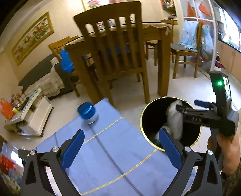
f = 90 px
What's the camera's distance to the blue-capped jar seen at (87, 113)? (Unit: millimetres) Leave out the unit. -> 286
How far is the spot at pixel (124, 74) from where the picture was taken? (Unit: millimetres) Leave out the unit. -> 705
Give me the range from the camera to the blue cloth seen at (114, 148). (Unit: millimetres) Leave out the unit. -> 232
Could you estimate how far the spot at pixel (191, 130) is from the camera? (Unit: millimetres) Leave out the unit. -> 278
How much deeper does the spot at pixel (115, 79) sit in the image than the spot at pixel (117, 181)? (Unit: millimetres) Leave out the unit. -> 1271
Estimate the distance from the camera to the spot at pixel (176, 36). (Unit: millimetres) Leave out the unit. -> 1360
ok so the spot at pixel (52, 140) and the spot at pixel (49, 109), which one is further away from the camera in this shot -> spot at pixel (49, 109)
